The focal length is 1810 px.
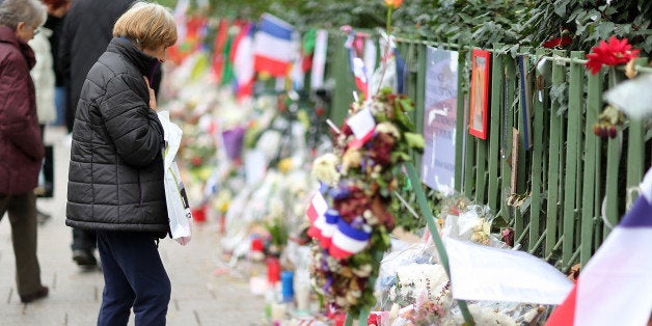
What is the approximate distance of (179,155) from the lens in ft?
63.0

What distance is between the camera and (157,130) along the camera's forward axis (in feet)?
25.4

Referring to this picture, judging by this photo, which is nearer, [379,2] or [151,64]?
[151,64]

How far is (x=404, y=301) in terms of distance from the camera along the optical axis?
26.3 feet

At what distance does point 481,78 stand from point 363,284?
108 inches

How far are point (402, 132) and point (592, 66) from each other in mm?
723

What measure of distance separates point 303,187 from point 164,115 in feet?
15.3

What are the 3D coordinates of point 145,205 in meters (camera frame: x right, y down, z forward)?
(-0.76, 0.18, 7.64)

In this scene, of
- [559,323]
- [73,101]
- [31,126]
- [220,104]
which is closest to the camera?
[559,323]

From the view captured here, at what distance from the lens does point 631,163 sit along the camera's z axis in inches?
243

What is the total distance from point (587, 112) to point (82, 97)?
227 centimetres

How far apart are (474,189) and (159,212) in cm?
221

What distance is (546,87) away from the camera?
299 inches

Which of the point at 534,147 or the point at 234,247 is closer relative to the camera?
the point at 534,147

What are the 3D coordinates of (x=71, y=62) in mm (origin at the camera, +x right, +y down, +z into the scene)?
(-1730, -680, 12311)

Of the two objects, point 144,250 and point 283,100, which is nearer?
point 144,250

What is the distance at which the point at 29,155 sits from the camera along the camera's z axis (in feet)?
34.4

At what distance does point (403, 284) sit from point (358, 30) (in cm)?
581

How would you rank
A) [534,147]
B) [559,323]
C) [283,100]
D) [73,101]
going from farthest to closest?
[283,100], [73,101], [534,147], [559,323]

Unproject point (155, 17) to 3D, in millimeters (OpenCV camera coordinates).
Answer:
(-726, -620, 7707)

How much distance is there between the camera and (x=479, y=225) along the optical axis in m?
8.02

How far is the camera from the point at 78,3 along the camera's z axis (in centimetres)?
1226

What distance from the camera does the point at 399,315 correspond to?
25.7 ft
